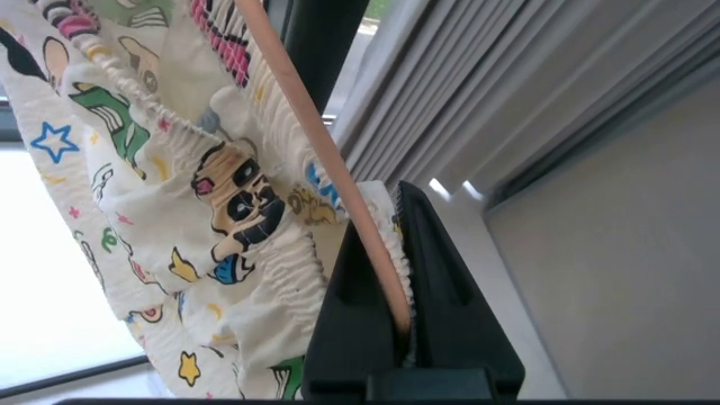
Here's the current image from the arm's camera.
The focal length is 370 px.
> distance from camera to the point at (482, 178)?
150 centimeters
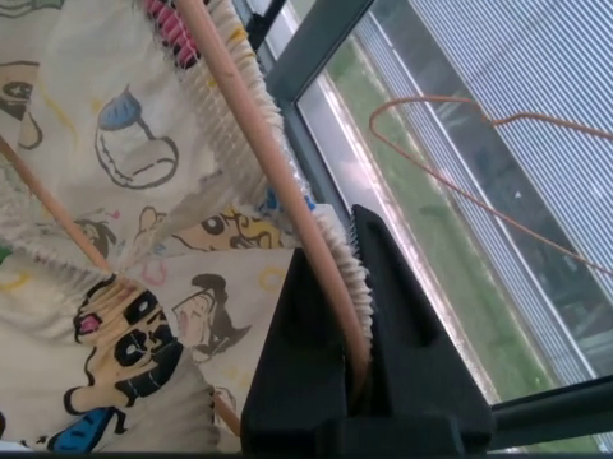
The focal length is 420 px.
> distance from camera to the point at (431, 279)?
124 centimeters
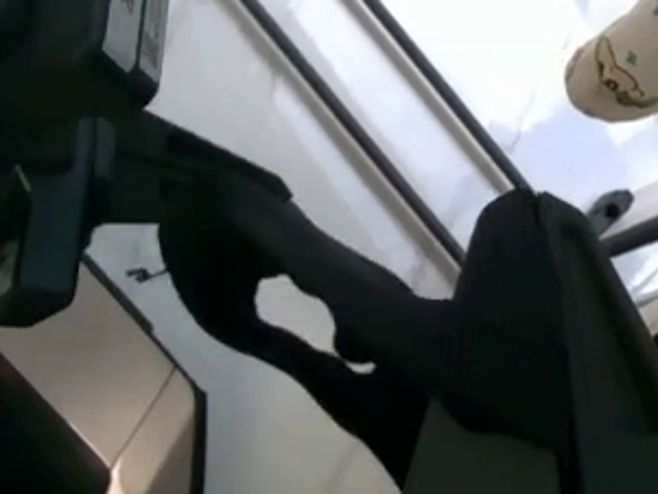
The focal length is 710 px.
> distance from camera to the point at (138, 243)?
83 centimeters
